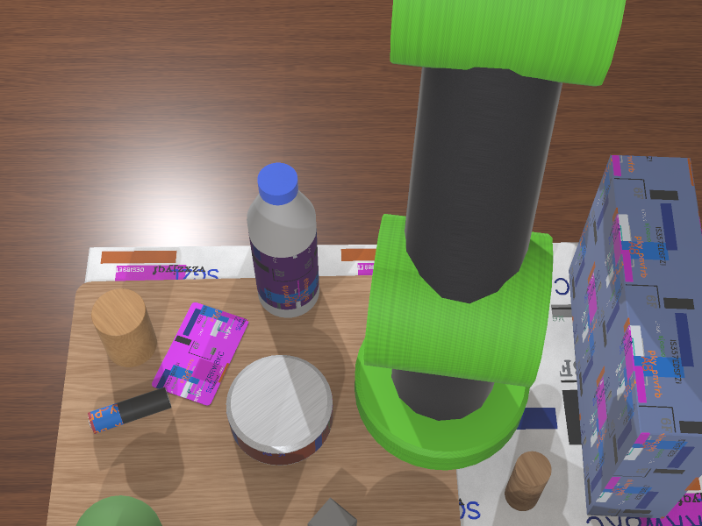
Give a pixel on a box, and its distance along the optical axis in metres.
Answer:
(640,337), 0.695 metres

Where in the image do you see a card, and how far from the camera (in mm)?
(200, 353), 876 mm

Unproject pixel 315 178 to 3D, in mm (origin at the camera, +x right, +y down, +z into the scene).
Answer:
(-66, -157, 1904)

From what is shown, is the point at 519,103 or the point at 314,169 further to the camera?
the point at 314,169

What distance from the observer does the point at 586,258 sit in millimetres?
847

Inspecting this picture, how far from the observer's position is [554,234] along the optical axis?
1.84 metres

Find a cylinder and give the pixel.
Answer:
(125, 327)

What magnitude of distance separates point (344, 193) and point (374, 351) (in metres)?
1.21

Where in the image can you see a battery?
(129, 410)

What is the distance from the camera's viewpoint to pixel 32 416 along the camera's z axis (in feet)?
5.44

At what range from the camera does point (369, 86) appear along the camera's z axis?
6.622 ft

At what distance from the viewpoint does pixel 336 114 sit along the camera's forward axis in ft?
6.50

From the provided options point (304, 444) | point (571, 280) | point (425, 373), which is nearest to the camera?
point (425, 373)

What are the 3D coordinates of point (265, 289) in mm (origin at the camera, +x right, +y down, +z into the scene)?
(-72, 23, 864)

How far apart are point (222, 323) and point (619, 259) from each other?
346 millimetres

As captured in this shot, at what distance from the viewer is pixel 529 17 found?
52.7cm

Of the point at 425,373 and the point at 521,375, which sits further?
the point at 425,373

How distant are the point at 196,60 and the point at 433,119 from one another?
1527 mm

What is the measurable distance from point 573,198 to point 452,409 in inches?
45.76

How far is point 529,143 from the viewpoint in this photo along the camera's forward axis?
60.0cm

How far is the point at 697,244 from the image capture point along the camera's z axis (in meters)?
0.73
